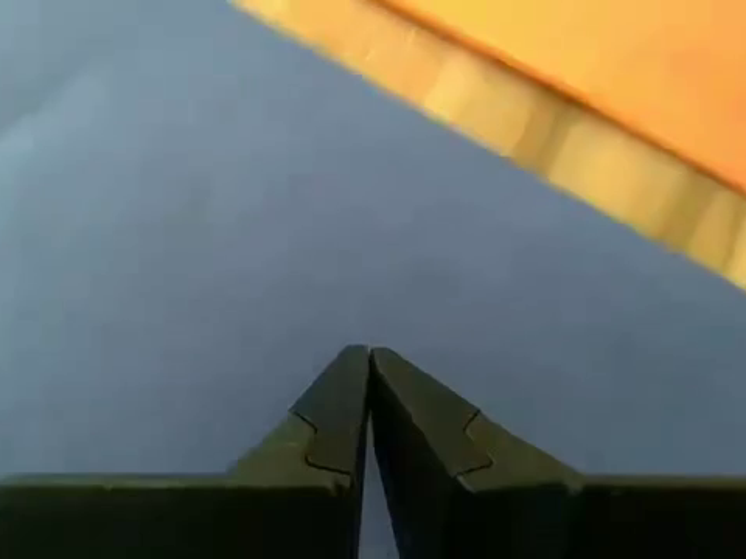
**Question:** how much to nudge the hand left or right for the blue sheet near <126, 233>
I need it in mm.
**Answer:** 55 mm left.

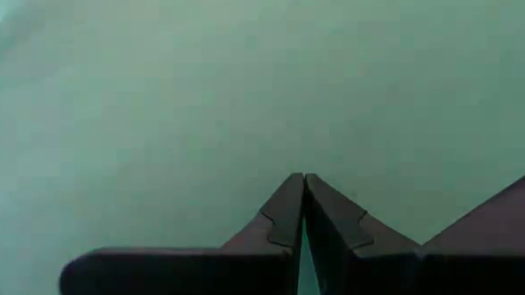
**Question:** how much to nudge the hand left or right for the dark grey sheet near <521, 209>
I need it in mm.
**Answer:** 82 mm right.

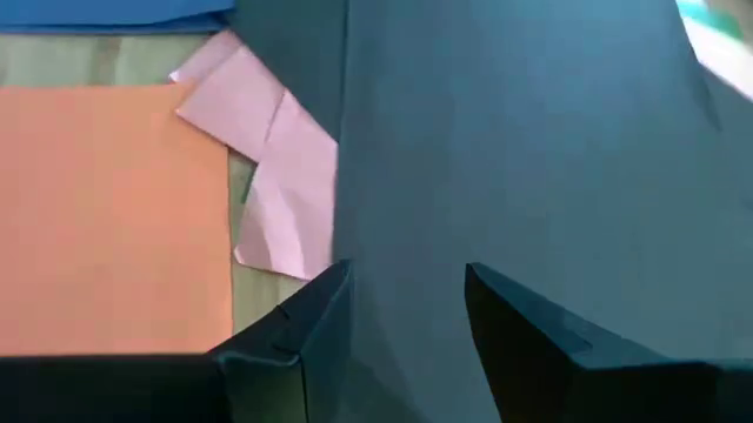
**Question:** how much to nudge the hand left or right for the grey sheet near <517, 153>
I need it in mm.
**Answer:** 66 mm right.

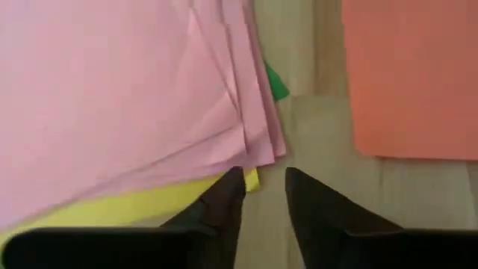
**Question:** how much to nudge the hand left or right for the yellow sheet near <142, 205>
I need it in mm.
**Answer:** 70 mm left.

